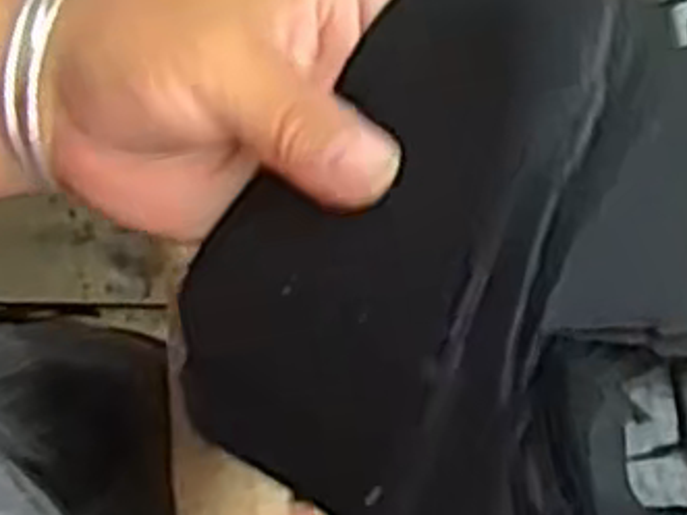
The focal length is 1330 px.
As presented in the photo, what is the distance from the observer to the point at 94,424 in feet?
2.017

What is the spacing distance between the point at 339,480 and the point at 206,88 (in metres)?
0.104

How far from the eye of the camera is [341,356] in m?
0.321

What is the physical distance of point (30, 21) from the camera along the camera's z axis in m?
0.366

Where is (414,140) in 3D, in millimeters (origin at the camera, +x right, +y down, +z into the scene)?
(17, -28, 319)

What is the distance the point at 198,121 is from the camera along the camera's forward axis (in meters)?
0.342

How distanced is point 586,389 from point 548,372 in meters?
0.016

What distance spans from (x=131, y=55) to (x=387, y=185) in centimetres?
7.7

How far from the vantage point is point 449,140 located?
31.0 cm

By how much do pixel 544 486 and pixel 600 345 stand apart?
57 millimetres

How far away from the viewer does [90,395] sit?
0.631 m

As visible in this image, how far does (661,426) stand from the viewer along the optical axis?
0.510 meters

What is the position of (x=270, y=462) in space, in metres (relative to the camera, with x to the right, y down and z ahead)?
(-0.019, 0.052, 0.343)

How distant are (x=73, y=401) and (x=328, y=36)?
0.319 meters

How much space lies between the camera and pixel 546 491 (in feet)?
1.604

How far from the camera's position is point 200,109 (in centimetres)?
33.9

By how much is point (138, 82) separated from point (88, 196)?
1.97 inches

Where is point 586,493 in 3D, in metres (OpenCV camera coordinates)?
(0.089, 0.086, 0.487)
